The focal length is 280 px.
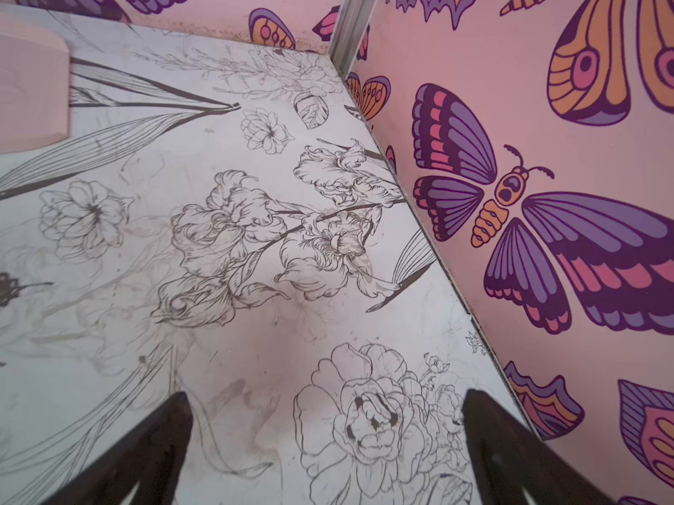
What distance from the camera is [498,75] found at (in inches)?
10.85

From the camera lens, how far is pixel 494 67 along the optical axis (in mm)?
278

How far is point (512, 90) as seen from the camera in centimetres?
26.9

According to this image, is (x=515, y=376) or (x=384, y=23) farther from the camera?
(x=384, y=23)

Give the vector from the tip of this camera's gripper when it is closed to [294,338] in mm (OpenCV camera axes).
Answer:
(-30, 10, 117)

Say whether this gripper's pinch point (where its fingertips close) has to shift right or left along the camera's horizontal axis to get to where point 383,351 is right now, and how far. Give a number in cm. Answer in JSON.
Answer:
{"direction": "right", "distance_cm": 4.0}

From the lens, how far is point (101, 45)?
278 mm

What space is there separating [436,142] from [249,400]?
32.1 cm

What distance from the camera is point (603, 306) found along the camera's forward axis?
0.779 feet

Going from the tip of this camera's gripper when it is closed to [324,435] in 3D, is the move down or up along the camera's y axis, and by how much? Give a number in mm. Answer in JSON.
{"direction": "down", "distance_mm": 64}

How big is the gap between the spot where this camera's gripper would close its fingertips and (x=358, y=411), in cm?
12.5

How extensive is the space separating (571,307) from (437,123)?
225mm

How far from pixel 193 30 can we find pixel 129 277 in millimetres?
341

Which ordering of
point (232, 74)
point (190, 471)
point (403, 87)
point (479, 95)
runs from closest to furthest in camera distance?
point (190, 471) < point (479, 95) < point (232, 74) < point (403, 87)

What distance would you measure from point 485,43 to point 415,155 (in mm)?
127

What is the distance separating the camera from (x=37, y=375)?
5.95 inches

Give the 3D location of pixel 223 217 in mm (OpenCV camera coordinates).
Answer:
(-97, -28, 238)

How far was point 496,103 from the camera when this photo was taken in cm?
28.3

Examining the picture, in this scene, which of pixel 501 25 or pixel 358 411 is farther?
pixel 501 25

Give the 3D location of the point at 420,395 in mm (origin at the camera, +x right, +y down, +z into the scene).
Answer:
(65, 105, 228)

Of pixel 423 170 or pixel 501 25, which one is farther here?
pixel 423 170

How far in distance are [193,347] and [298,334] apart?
0.236 ft

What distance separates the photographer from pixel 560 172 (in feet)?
0.810

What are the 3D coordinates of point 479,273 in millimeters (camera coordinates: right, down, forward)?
(160, 22, 325)

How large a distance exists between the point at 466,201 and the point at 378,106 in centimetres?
19.3

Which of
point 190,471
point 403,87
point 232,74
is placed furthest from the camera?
point 403,87

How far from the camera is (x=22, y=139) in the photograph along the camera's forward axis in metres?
0.204
